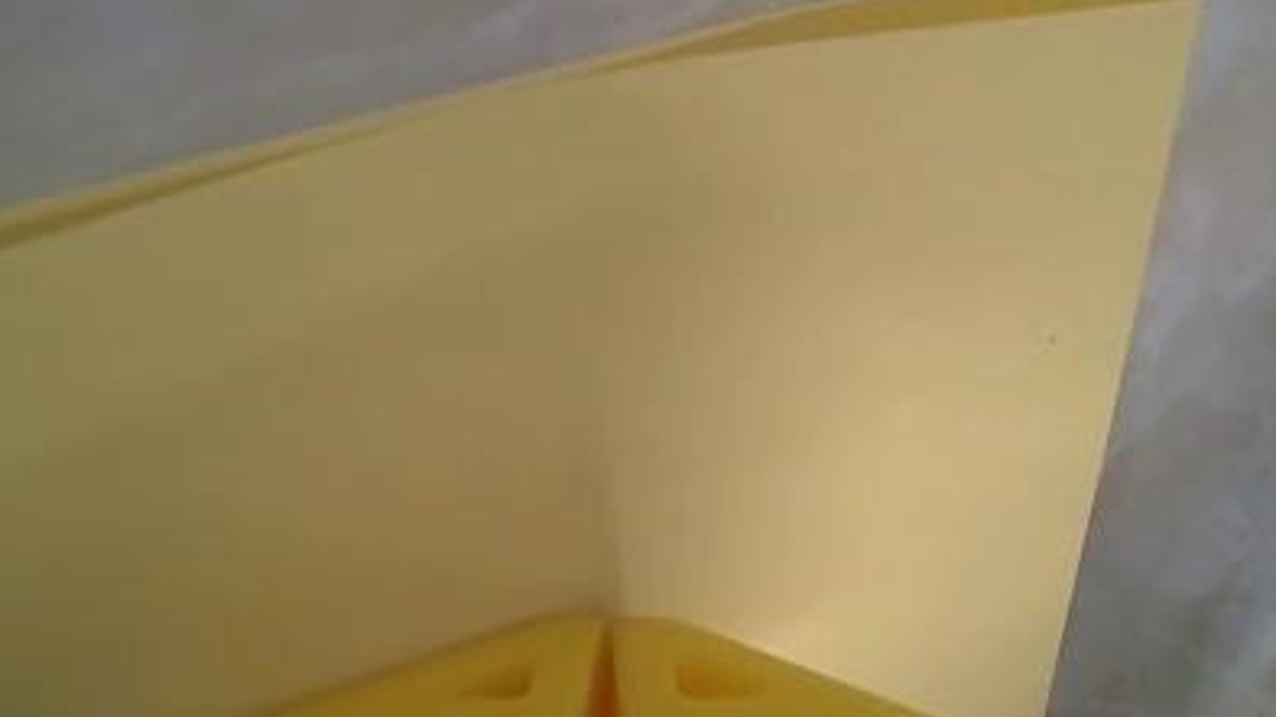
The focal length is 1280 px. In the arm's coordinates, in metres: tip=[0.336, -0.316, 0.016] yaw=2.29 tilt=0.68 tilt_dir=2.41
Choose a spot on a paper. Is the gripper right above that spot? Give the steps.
Paper: pixel (725, 329)
Where the gripper would land: (603, 674)
Offset right in the image ~ 0.008 m
Offset up in the image ~ 0.027 m
Image right, in the arm's axes = (cos(yaw), sin(yaw)) = (cos(2.29), sin(2.29)) = (-0.659, 0.752)
Image up, in the arm's axes = (-sin(yaw), cos(yaw)) = (-0.752, -0.659)
Move = offset right * image right + offset up * image up = 0.008 * (-0.659, 0.752) + 0.027 * (-0.752, -0.659) = (-0.026, -0.012) m
New position = tip + move = (0.336, -0.316) + (-0.026, -0.012) = (0.310, -0.328) m
Length of the move = sqrt((-0.026)**2 + (-0.012)**2) = 0.029 m
Lined up (within 0.02 m)? 0.029 >= 0.02, so no
